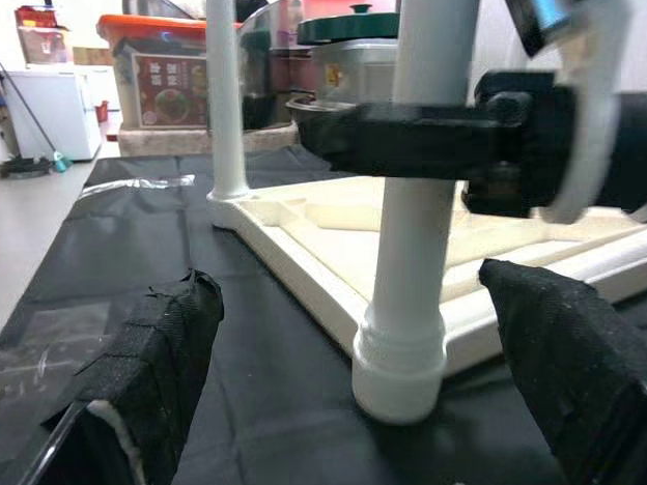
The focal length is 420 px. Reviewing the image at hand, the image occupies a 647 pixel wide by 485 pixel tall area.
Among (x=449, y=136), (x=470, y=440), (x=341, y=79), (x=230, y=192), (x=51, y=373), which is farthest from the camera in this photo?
(x=341, y=79)

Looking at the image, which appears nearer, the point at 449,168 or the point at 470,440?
the point at 449,168

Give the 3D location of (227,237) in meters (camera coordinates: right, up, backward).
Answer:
(-0.107, 0.006, -0.475)

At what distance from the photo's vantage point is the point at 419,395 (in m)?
0.225

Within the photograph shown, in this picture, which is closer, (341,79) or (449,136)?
(449,136)

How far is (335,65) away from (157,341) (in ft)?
3.355

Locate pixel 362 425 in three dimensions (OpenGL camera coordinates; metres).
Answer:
(0.022, -0.101, -0.234)

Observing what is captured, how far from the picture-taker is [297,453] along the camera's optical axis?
0.715 feet

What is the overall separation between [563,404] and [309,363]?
22.3 centimetres

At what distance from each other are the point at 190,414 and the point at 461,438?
0.186 m

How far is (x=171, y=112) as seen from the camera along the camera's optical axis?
1.149 m

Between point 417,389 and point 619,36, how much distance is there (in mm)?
174

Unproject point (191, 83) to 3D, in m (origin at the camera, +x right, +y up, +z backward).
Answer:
(-0.353, 0.427, -1.135)

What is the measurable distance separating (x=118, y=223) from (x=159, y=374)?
1.624ft

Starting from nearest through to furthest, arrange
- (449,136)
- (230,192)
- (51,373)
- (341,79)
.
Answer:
(449,136) → (51,373) → (230,192) → (341,79)

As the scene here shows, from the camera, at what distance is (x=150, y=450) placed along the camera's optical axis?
68 millimetres

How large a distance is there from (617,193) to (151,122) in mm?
1190

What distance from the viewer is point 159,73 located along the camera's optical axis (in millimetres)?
1103

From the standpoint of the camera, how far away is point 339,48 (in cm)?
95.2

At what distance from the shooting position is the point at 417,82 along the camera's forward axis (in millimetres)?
167

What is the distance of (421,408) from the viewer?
0.229 meters

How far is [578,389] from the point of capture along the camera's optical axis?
69 millimetres

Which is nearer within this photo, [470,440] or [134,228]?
[470,440]
